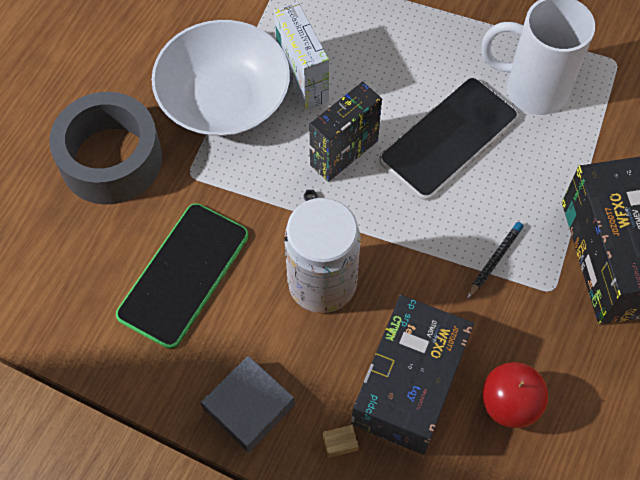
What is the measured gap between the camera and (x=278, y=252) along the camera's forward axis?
1.017m

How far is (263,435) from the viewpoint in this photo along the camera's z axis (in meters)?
0.930

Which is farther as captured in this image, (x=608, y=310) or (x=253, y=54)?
(x=253, y=54)

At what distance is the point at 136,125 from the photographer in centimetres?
104.7

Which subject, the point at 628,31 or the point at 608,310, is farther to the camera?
the point at 628,31

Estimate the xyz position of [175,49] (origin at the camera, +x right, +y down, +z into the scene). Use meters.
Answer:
(-0.156, -0.206, 1.086)

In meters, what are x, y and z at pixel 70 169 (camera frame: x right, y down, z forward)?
(-0.249, -0.070, 1.004)

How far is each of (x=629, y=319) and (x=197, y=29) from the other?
0.542 meters

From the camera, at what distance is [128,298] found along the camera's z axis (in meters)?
0.987

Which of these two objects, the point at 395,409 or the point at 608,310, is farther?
the point at 608,310

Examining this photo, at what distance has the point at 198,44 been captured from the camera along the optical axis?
109.9 cm

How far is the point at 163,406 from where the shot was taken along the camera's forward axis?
37.36 inches

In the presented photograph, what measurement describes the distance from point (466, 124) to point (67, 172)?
1.368 ft

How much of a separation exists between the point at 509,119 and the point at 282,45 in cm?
25.5

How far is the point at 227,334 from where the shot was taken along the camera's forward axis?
0.980 m

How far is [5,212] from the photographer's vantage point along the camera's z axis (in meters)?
1.037

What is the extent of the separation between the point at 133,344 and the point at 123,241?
112mm
